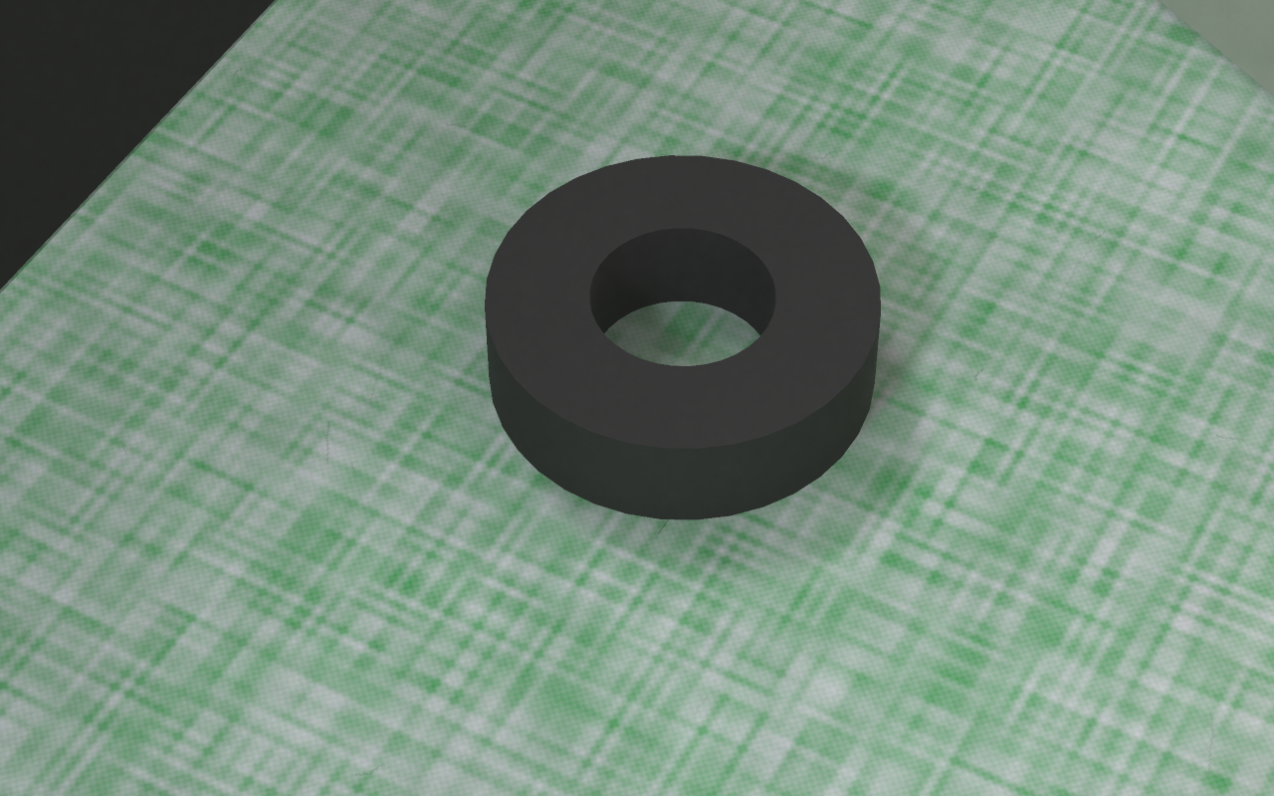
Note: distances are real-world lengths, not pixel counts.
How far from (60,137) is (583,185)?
0.375 meters

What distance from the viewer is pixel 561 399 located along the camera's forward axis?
0.501 m

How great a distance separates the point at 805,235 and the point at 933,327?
0.030 m

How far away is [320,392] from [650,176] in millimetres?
70

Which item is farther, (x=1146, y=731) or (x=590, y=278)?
(x=590, y=278)

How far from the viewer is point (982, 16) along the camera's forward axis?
0.590 metres

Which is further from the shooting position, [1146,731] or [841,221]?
[841,221]

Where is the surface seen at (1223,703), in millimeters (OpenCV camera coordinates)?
(94, 49, 484)

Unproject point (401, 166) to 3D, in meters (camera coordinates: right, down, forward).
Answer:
(-0.044, -0.043, 0.563)

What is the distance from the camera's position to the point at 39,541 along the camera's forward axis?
0.506 metres

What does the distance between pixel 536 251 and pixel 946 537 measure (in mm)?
86

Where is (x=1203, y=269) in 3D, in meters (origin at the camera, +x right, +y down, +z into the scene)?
(0.103, -0.023, 0.546)

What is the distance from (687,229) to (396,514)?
72 millimetres

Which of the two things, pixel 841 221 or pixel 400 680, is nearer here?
pixel 400 680

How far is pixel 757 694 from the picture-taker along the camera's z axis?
48.6 centimetres

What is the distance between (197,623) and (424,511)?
0.141 ft

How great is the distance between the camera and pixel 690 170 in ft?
1.758

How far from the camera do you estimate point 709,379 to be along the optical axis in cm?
50.4

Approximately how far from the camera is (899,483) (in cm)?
51.4

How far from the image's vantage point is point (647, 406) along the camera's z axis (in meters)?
0.500

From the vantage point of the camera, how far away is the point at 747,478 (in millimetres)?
503
